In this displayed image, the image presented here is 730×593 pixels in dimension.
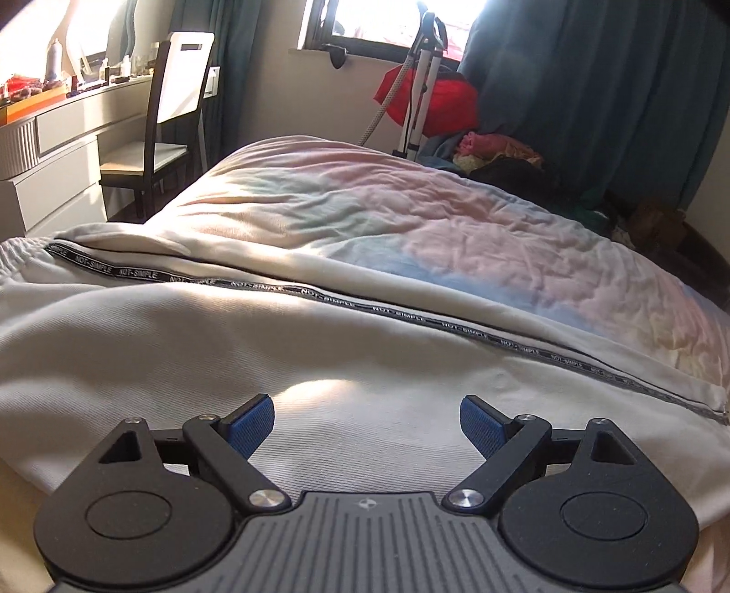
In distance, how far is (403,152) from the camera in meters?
1.106

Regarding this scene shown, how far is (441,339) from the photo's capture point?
0.256 m

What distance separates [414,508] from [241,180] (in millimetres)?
512

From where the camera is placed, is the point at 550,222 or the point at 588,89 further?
the point at 588,89

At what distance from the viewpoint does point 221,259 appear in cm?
27.1

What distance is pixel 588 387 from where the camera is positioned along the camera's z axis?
0.246 metres

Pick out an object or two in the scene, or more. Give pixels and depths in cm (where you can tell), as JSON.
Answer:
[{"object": "red bag", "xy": [433, 103], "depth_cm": 112.3}, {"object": "dresser", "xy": [49, 151]}, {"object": "dark chair", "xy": [168, 119], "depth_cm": 97.0}]

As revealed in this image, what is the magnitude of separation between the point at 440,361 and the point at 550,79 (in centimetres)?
165.4

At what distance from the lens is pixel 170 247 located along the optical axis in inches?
10.10

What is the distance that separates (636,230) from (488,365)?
5.694 ft

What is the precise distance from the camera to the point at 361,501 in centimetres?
6.1

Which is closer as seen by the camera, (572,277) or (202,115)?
(572,277)

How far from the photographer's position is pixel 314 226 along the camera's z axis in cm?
41.0

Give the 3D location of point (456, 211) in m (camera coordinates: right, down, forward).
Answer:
(0.151, -0.182, 0.551)

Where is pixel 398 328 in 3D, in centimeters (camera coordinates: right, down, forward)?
(2.3, 0.8, 25.7)

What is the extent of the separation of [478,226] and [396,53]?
1.361m

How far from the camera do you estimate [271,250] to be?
0.291 m

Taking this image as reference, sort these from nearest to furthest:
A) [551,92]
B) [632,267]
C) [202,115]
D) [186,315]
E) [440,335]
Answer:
[186,315], [440,335], [632,267], [551,92], [202,115]
